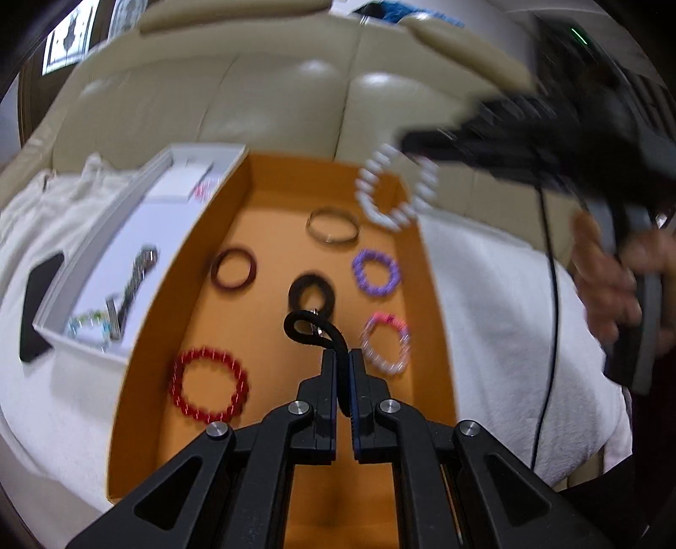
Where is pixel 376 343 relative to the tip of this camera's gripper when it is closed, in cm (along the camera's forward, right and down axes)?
(8.7, 3.3, 1.0)

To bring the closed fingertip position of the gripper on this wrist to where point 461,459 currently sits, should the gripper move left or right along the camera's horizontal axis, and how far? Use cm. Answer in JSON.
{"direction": "right", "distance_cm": 3.4}

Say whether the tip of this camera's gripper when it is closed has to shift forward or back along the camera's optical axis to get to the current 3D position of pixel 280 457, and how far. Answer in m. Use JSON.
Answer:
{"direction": "back", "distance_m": 0.076}

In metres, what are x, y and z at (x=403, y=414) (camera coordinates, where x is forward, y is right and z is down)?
(0.072, 0.020, 0.038)

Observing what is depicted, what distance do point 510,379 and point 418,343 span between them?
130mm

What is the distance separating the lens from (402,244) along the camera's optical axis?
0.278 m

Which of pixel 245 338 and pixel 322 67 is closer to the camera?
pixel 245 338

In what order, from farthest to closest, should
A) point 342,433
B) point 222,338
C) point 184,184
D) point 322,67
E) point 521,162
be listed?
point 322,67
point 184,184
point 222,338
point 342,433
point 521,162

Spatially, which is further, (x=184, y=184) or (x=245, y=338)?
(x=184, y=184)

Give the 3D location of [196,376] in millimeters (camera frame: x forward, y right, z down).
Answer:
(166, -106, 65)

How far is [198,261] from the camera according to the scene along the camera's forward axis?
20.1 centimetres

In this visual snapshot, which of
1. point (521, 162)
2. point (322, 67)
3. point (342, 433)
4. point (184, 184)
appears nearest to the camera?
point (521, 162)

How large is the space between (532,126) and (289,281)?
21.8 cm

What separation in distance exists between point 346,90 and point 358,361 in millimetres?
493

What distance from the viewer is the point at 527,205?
43.0 cm

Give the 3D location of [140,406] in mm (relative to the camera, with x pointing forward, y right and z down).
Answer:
(115, -122, 72)

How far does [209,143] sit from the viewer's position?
1.104ft

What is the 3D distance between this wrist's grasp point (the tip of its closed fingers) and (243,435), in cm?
7.0

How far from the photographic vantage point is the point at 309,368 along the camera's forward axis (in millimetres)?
190

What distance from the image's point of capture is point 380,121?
38.4 centimetres

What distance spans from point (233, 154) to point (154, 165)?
0.408 ft

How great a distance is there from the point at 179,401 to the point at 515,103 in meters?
0.252

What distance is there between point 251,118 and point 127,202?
0.236m

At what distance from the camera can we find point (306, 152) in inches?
15.42

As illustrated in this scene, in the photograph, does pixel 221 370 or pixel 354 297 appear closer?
pixel 221 370

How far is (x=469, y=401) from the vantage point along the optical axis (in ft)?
0.657

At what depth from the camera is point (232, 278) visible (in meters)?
0.226
